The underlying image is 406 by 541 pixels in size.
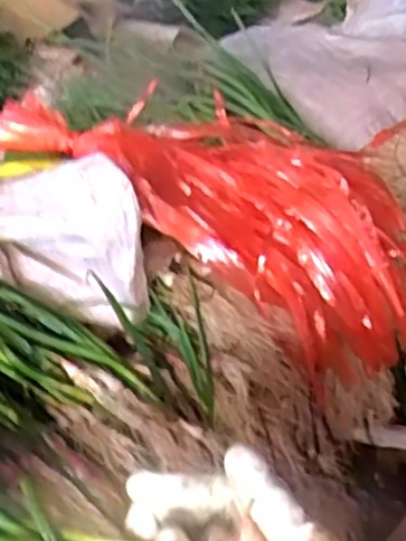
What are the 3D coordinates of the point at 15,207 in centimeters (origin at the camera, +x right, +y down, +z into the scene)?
(-15.1, -5.1, 56.5)

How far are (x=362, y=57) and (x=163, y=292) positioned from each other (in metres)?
0.55

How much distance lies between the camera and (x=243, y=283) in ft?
2.43

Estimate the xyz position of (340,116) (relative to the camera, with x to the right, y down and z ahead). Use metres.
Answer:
(0.193, -0.216, 0.997)

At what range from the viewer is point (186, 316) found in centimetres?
69.5

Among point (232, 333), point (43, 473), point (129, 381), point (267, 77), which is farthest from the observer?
point (267, 77)

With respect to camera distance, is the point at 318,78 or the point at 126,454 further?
the point at 318,78

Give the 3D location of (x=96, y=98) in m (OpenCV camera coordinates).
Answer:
(-0.152, -0.245, 1.010)

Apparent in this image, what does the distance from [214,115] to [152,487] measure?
638 millimetres

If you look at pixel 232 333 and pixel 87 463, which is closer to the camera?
pixel 87 463

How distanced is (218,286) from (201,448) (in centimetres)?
17.4

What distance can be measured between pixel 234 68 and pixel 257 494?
74.7 centimetres

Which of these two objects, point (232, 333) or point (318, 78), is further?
point (318, 78)

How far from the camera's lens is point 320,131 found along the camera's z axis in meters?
1.00

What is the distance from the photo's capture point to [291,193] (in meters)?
0.82

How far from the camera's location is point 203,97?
934mm

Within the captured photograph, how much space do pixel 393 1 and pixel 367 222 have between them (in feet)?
2.39

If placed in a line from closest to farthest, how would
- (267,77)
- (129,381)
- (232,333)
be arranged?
(129,381) → (232,333) → (267,77)

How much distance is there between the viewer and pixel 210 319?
0.68 m

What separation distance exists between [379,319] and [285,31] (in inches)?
20.46

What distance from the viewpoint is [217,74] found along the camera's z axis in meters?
0.96

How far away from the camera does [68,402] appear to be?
23.90 inches

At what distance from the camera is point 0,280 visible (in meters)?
0.66
